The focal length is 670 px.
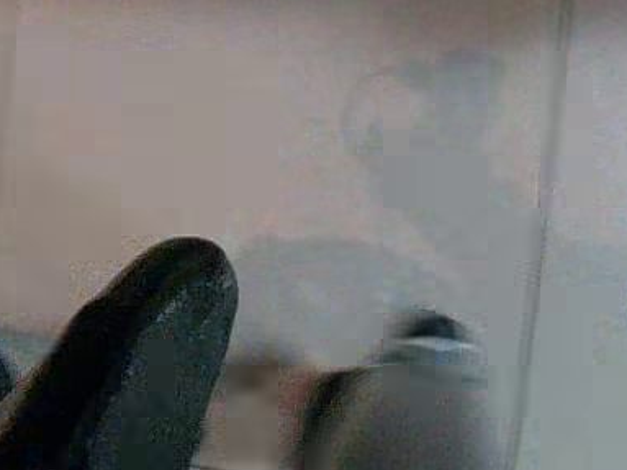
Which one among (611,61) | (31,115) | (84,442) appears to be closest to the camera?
(84,442)

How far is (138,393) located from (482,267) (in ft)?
1.887

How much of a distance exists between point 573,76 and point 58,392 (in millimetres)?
614

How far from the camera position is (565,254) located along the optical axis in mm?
601

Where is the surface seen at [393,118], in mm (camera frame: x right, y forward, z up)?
(78, 635, 112)

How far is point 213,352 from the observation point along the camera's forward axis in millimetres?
100

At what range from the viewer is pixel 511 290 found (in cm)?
61.3

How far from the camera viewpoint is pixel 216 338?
3.94 inches

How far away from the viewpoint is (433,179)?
628mm

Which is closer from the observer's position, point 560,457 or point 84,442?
point 84,442

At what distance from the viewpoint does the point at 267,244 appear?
2.192ft

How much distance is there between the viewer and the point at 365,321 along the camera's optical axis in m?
0.646

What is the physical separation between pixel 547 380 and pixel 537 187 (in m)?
0.182

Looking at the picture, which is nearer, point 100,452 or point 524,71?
point 100,452

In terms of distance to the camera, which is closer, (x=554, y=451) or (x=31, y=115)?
(x=554, y=451)

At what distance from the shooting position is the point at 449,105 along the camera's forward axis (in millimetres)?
623

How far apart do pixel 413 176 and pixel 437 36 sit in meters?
0.135

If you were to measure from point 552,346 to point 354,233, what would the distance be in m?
0.216

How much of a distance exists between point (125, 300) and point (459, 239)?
56.5 centimetres

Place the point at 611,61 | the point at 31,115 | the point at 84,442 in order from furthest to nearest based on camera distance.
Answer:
the point at 31,115, the point at 611,61, the point at 84,442

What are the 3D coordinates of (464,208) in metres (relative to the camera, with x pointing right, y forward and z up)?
(0.144, 0.622, 0.025)

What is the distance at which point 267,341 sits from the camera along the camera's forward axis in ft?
2.204

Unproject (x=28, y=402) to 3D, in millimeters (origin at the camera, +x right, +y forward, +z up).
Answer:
(-27, 68, -16)
